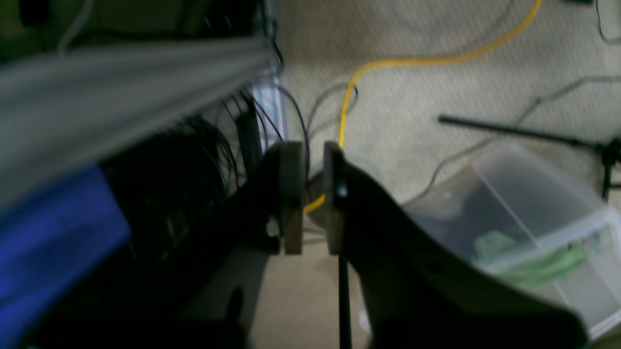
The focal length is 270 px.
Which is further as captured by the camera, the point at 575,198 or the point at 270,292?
the point at 270,292

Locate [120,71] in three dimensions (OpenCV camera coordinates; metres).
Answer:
(-0.120, -0.065, 0.167)

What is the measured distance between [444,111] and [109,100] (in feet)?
2.117

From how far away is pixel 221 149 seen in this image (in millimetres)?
707

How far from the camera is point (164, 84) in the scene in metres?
0.209

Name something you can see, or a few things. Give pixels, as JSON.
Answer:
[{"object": "clear plastic bin", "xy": [534, 228]}, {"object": "yellow cable", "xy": [388, 63]}]

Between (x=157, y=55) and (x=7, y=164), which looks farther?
(x=157, y=55)

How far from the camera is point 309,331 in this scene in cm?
113.9

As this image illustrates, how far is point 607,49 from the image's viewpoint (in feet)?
1.761

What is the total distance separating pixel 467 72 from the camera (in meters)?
0.578

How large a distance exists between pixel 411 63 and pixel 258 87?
13.36 inches

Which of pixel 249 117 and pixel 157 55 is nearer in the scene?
pixel 157 55

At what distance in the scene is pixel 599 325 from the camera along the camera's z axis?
554 mm

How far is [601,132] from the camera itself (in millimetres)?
622

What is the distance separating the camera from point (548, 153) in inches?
25.76

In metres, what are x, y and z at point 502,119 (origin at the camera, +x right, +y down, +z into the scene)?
(0.454, -0.130, 0.625)

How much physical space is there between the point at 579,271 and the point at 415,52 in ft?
2.208

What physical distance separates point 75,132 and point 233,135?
55.8 centimetres
